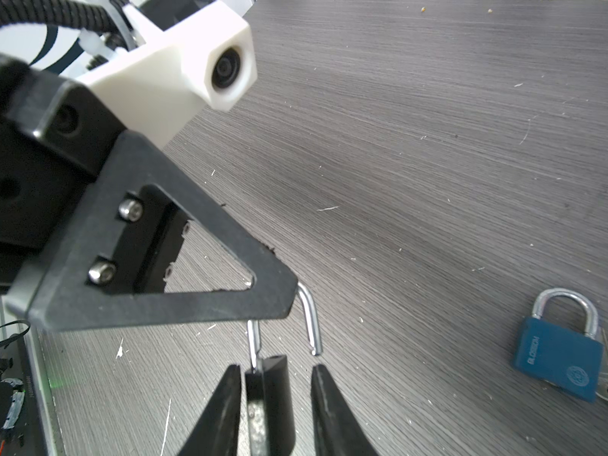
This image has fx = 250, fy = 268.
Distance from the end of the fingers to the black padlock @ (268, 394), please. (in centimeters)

Approx. 1.2 cm.

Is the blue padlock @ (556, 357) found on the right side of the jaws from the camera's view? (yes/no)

Yes.

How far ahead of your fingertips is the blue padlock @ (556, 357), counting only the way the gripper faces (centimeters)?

Approx. 4.6 cm.

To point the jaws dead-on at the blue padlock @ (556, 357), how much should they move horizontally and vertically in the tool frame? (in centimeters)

17.8 cm to the right; 5.2 cm down.

